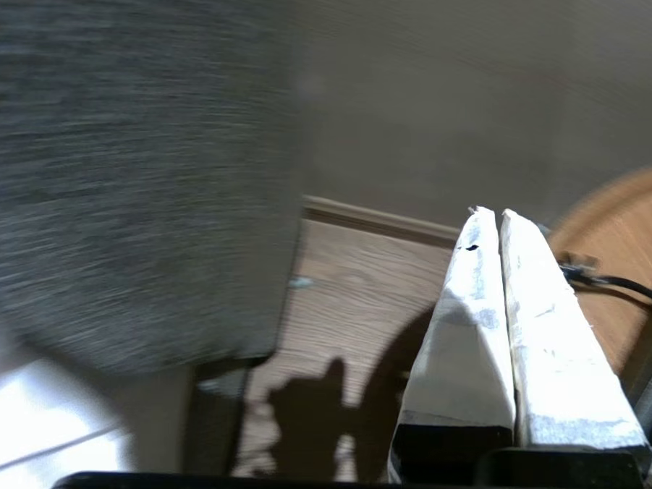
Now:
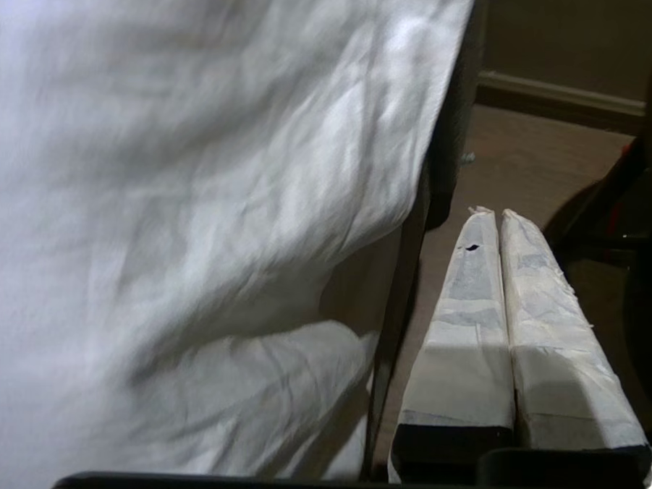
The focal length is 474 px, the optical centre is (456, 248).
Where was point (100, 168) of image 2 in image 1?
out of view
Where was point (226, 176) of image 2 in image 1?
out of view
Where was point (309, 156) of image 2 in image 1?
out of view
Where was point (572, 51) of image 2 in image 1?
[401, 196]
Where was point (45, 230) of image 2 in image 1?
out of view
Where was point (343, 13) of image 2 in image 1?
out of view
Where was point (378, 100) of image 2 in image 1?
out of view
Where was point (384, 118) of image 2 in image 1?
out of view
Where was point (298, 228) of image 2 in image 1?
out of view
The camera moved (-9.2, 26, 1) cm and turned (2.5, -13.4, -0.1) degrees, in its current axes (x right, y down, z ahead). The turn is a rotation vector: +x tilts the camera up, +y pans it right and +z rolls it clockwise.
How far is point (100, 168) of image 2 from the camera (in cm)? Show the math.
Match in image 1: out of view, so can't triangulate
Depth ≈ 11.6 cm
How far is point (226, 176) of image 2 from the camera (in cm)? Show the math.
Match in image 1: out of view, so can't triangulate
Depth ≈ 14.5 cm
